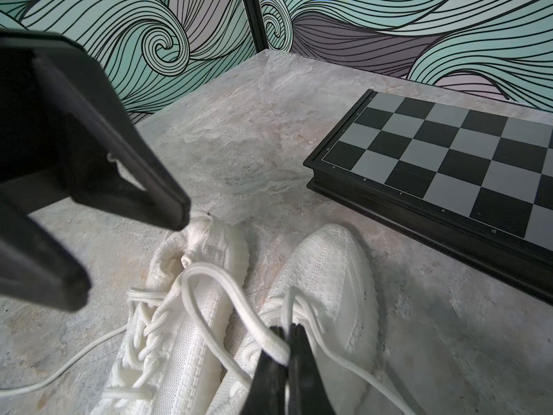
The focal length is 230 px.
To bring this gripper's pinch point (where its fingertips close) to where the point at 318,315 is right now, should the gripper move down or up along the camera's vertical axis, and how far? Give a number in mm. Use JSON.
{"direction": "down", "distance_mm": 22}

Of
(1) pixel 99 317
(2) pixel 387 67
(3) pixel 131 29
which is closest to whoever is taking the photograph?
(1) pixel 99 317

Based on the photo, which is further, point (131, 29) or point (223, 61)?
point (223, 61)

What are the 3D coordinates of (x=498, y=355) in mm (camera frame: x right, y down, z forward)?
(156, 97, 161)

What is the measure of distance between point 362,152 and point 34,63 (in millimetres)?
249

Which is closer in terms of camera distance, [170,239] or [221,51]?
[170,239]

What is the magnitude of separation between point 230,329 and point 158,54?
2.011 ft

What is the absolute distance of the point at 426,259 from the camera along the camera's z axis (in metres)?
0.212

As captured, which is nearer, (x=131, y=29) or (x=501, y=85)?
(x=501, y=85)

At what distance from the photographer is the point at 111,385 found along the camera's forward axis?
173 mm

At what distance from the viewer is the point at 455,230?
18.7cm

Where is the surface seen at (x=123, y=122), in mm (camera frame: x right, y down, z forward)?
(-64, -33, 99)

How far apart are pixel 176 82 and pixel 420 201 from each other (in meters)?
0.635

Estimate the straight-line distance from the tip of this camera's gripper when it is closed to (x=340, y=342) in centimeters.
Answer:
8.2

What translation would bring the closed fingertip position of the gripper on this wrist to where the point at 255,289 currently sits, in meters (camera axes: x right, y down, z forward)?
(-0.024, 0.028, 0.141)

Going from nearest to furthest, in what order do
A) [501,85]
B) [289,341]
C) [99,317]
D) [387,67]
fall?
1. [289,341]
2. [99,317]
3. [501,85]
4. [387,67]

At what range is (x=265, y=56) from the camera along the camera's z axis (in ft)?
2.044

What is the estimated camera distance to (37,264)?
0.224 feet

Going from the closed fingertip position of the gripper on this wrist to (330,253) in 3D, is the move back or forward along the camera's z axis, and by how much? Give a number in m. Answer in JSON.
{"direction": "forward", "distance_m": 0.106}

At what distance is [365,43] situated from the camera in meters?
0.454

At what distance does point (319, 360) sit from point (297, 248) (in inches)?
3.41

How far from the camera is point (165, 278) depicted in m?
0.192

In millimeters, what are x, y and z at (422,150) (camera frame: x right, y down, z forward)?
(151, -55, 236)

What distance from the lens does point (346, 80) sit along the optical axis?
447mm

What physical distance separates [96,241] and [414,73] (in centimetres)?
58.0

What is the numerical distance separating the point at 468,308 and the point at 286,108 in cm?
38.3

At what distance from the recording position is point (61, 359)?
0.243 meters
